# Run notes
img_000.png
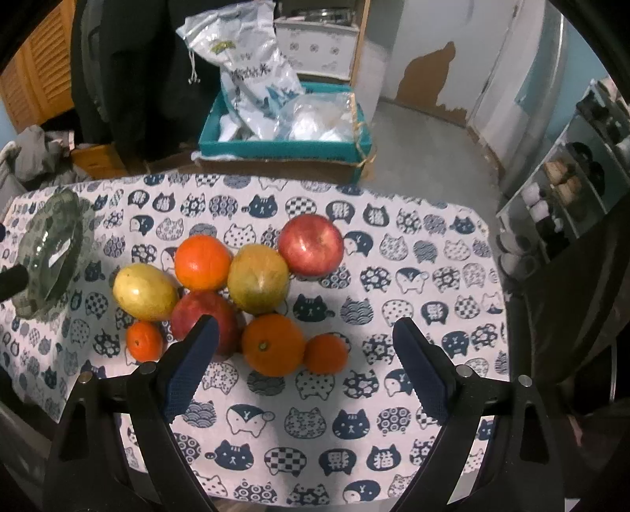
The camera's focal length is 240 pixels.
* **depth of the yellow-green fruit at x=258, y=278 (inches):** 8.8
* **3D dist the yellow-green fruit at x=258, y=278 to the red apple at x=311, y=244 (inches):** 2.5
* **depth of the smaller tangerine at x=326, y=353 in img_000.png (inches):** 8.7
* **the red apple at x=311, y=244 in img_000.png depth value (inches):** 9.7
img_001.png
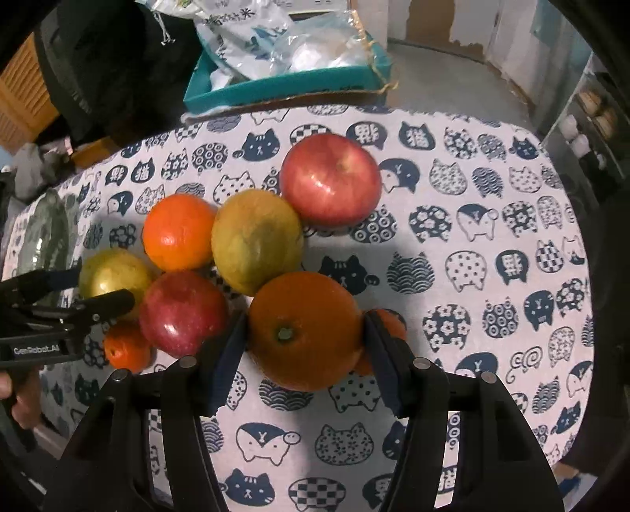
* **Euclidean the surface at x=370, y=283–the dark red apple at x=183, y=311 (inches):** 5.3
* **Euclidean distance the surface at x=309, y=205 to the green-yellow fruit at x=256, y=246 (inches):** 1.7
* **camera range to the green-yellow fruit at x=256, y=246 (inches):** 5.4
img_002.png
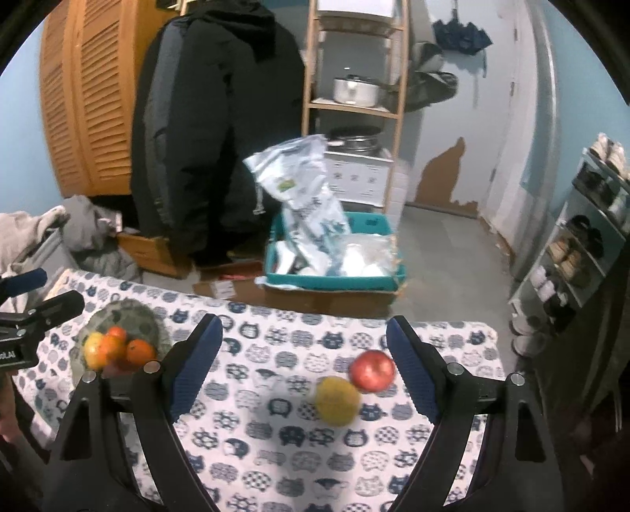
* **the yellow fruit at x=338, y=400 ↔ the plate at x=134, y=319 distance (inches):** 17.3
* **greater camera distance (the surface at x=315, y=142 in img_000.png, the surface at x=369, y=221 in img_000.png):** surface at x=315, y=142 in img_000.png
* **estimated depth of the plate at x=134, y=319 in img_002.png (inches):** 16.6
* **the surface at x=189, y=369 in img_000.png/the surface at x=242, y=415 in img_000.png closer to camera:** surface at x=189, y=369 in img_000.png
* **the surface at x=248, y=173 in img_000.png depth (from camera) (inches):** 19.1
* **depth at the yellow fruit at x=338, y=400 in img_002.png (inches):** 11.5
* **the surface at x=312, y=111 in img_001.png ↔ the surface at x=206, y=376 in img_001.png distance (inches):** 9.5
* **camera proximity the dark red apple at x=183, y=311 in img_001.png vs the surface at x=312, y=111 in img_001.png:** dark red apple at x=183, y=311 in img_001.png
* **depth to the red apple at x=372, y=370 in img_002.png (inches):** 12.8
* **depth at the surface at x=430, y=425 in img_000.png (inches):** 8.1
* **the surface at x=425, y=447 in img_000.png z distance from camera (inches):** 7.4
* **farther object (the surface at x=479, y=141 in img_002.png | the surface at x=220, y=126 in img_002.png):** surface at x=479, y=141 in img_002.png
